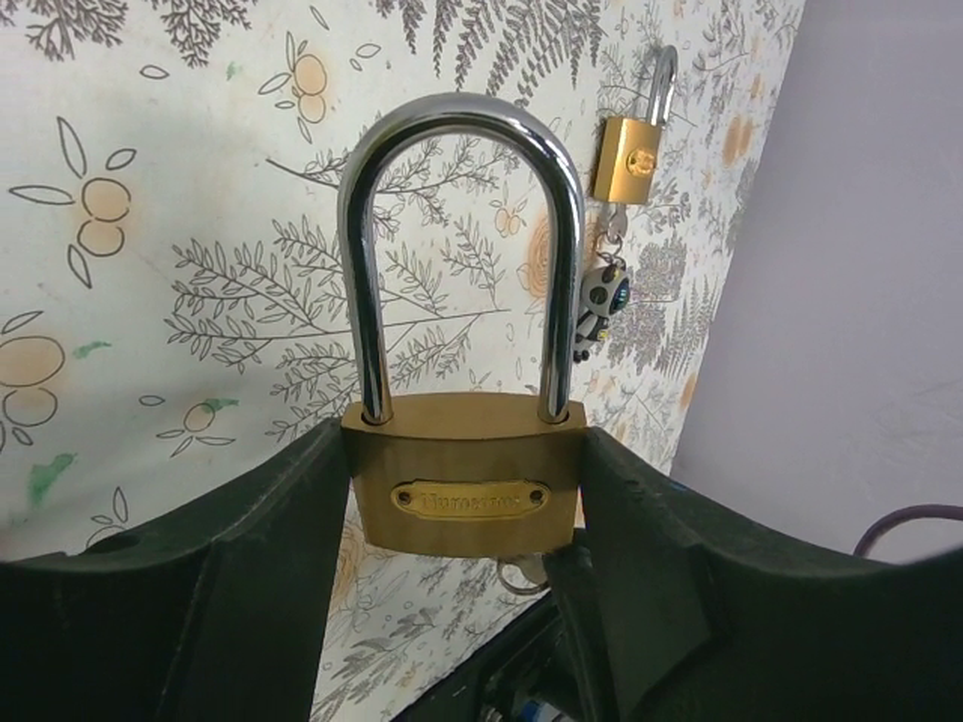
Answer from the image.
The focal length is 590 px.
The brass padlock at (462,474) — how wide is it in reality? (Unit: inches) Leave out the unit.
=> 1.9
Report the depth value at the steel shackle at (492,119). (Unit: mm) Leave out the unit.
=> 111
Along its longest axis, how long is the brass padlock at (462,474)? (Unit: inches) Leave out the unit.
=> 4.0
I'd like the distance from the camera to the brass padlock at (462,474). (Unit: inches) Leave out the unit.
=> 5.3
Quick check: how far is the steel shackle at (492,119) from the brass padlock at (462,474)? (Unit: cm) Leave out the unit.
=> 7.5
